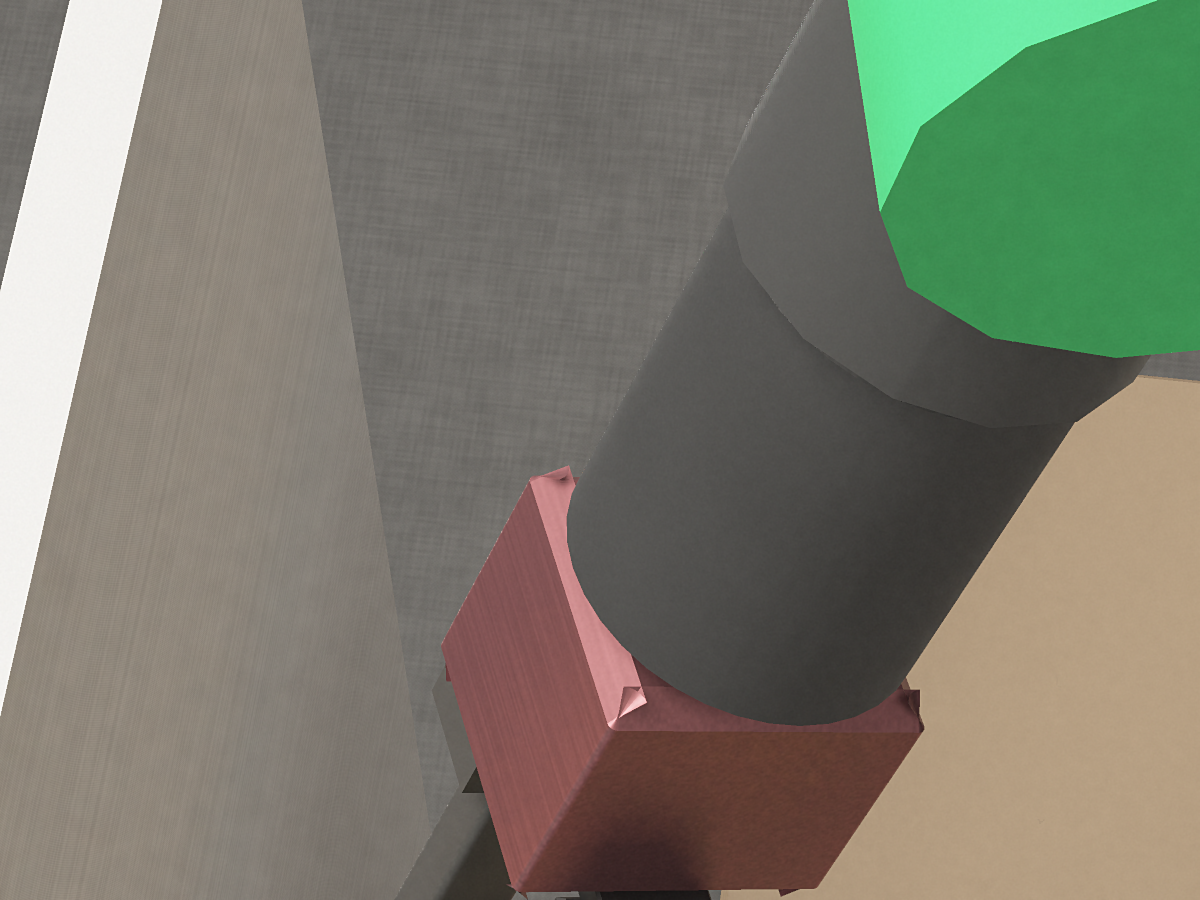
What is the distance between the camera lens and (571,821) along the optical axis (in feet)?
2.12

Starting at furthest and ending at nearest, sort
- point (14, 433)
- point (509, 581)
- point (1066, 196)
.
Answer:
point (14, 433), point (509, 581), point (1066, 196)

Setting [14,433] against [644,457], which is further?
[14,433]

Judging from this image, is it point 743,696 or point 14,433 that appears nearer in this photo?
point 743,696

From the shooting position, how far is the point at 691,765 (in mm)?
643

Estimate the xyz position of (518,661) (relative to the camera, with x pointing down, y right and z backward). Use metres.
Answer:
(0.032, -0.012, -0.659)

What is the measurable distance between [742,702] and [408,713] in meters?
0.85

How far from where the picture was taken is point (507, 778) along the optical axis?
0.66 meters

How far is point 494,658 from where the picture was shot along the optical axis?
667 millimetres

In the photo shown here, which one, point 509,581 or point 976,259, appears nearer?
point 976,259

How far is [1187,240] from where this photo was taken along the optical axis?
544mm

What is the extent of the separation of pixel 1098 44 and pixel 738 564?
0.13 meters

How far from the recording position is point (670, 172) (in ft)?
7.03

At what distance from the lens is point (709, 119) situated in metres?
2.16

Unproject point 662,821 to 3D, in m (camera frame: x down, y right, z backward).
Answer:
(0.056, 0.009, -0.653)

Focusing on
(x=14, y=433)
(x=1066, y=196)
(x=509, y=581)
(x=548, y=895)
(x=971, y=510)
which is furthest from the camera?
(x=548, y=895)

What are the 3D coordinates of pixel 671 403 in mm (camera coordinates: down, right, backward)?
(-7, 10, -611)

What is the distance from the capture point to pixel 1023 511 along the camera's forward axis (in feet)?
3.86

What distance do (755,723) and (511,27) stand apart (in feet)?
5.15

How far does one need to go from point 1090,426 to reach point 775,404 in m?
0.60

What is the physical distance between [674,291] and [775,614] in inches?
58.95

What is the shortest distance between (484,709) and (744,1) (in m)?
1.55

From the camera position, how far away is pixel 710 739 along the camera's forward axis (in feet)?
2.10
